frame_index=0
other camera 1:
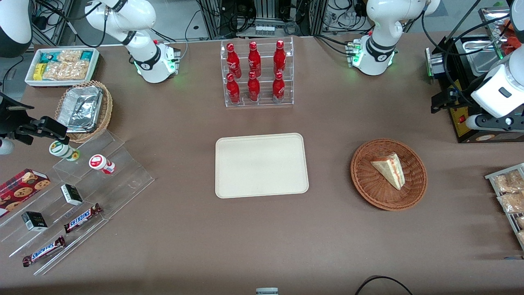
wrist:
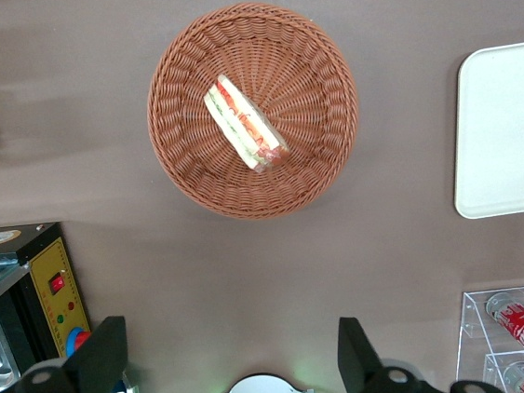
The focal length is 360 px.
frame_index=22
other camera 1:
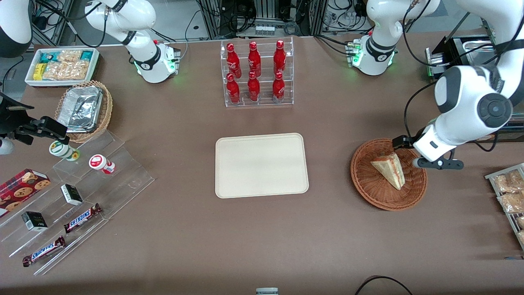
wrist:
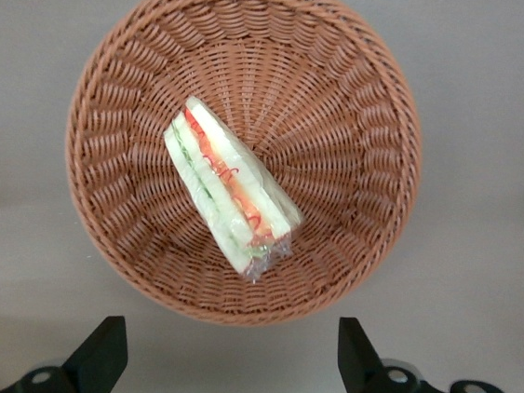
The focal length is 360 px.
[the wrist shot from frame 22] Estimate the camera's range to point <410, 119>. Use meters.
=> 0.287
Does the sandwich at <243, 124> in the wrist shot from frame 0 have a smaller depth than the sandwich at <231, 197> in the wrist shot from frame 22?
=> No
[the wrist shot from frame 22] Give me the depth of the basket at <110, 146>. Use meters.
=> 0.321
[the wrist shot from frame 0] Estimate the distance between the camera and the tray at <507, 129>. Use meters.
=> 0.566
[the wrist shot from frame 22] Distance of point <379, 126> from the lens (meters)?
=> 0.311
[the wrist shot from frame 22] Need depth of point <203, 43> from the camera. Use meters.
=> 0.314
